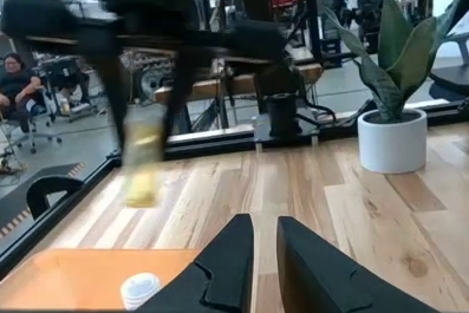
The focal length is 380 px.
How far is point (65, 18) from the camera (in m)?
0.251
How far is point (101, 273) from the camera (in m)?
0.379
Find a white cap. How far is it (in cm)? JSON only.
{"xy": [139, 288], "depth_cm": 31.3}
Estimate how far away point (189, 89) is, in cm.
27.5
